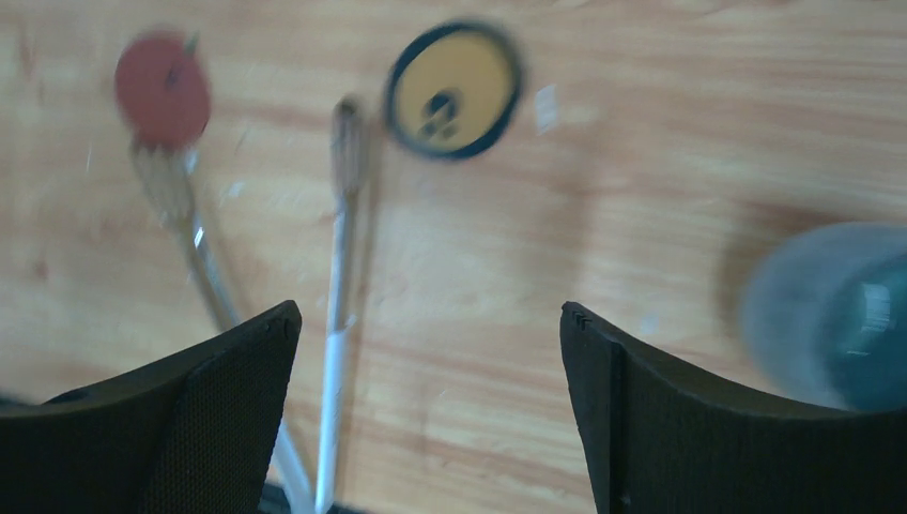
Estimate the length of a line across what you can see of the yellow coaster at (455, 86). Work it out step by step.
True span: about 8.2 cm
Opposite edges: (391, 72), (514, 105)
Span in pixels = sqrt((514 - 391)^2 + (105 - 72)^2) = 127 px
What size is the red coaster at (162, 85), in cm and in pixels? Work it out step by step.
True span: about 8.7 cm
Opposite edges: (134, 42), (192, 143)
Span in pixels = sqrt((192 - 134)^2 + (143 - 42)^2) = 116 px
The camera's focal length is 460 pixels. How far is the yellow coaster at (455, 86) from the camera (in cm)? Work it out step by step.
Distance = focal length * true span / span in pixels = 460 * 8.2 / 127 = 29.7 cm
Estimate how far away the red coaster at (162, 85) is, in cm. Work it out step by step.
Distance = focal length * true span / span in pixels = 460 * 8.7 / 116 = 34.5 cm
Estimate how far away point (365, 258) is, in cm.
31.1
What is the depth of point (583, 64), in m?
0.270
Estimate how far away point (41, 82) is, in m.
0.356
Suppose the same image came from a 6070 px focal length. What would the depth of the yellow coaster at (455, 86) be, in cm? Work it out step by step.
Distance = focal length * true span / span in pixels = 6070 * 8.2 / 127 = 391.9 cm
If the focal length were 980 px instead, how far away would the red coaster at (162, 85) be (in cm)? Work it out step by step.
Distance = focal length * true span / span in pixels = 980 * 8.7 / 116 = 73.5 cm
